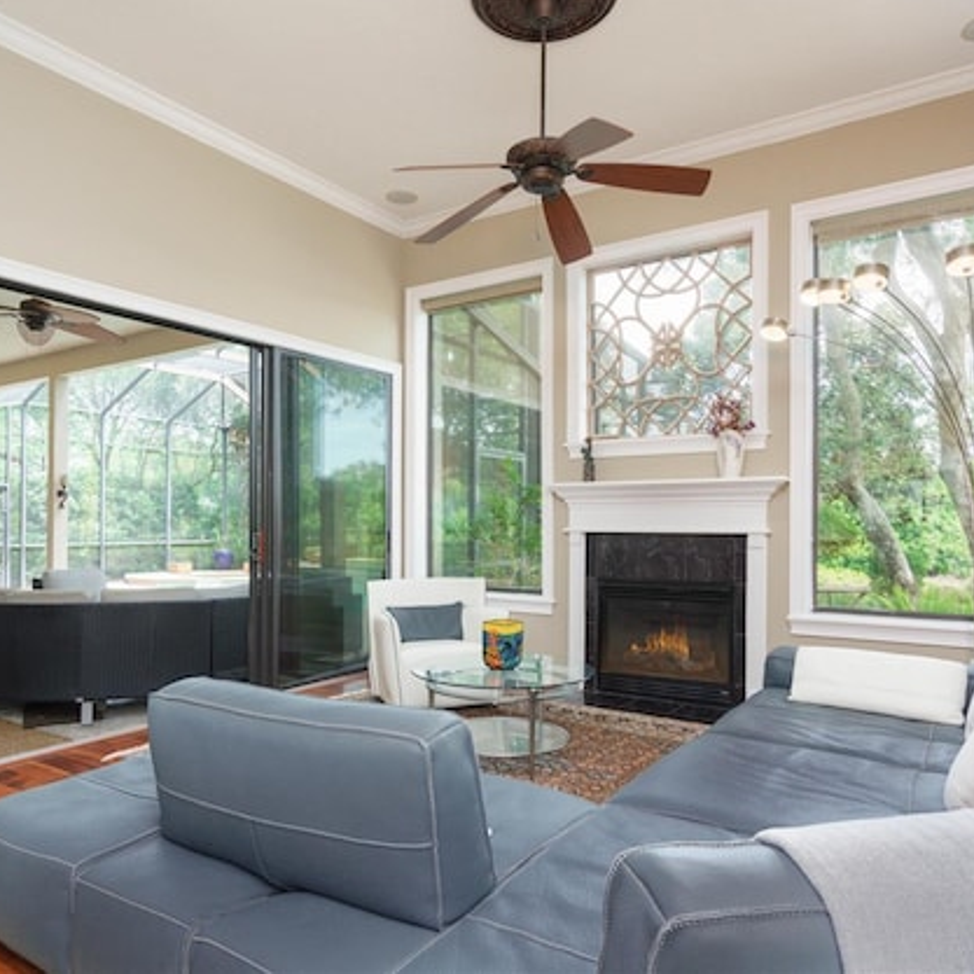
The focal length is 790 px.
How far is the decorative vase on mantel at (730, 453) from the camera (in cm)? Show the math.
Edges: (730, 428), (730, 478)
True span: about 28.9 cm
Span in pixels = 478 - 428 = 50 px
Depth = focal length * true span / span in pixels = 790 * 28.9 / 50 = 456.6 cm
